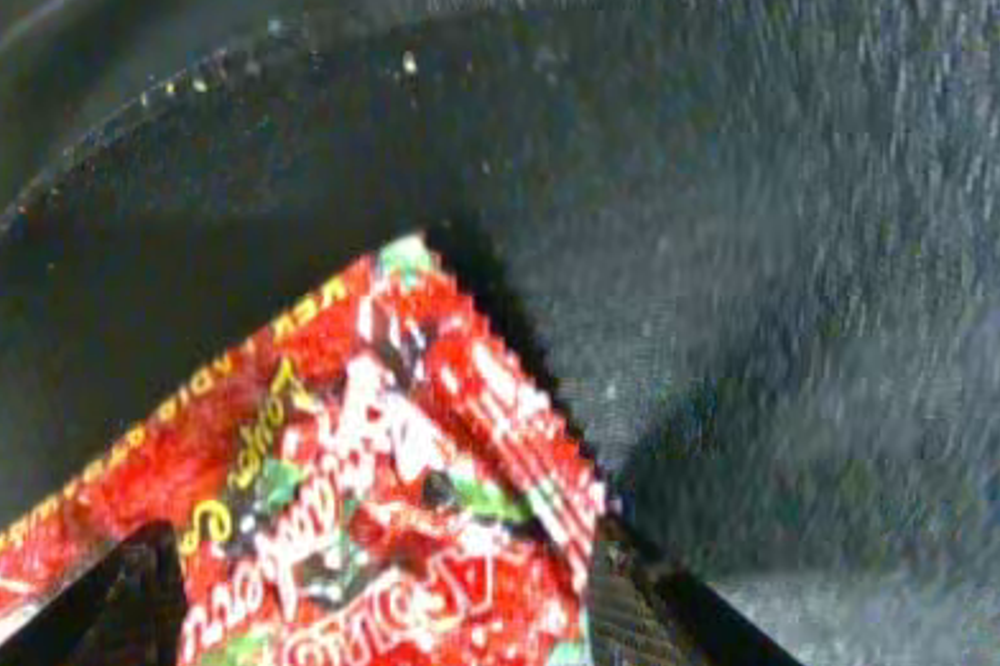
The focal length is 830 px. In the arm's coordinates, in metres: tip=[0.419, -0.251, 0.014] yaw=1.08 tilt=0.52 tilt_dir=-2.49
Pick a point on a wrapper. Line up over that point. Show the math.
Wrapper: at (338, 496)
Spot straight below the gripper: (390, 554)
Offset right in the picture ≈ -0.007 m
Offset up in the picture ≈ 0.005 m
Picture right, in the arm's axes = (cos(yaw), sin(yaw)) = (cos(1.08), sin(1.08)) = (0.471, 0.882)
Picture up, in the arm's axes = (-sin(yaw), cos(yaw)) = (-0.882, 0.471)
Move = offset right × picture right + offset up × picture up = -0.007 × (0.471, 0.882) + 0.005 × (-0.882, 0.471) = (-0.008, -0.004) m
Goal = tip + move = (0.419, -0.251) + (-0.008, -0.004) = (0.411, -0.255) m
Distance to move = √((-0.008)² + (-0.004)²) = 0.009 m
Already lined up (within 0.02 m)? 0.009 < 0.02, so yes
